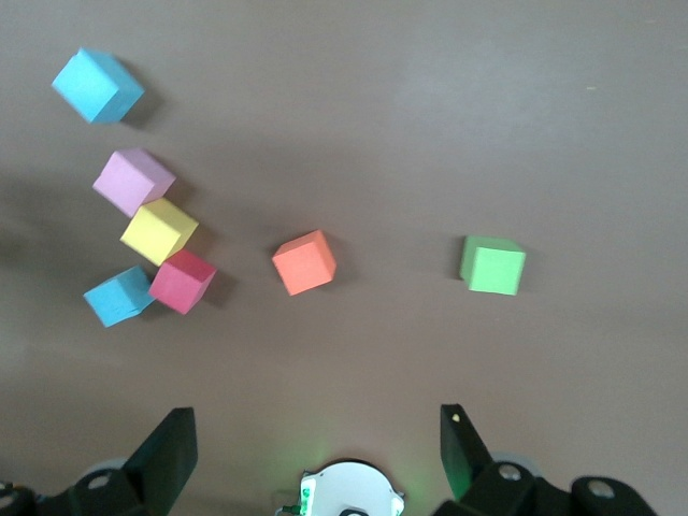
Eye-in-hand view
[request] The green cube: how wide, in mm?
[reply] 85 millimetres
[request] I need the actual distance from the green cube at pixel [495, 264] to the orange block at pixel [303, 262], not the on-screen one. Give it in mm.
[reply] 247 millimetres
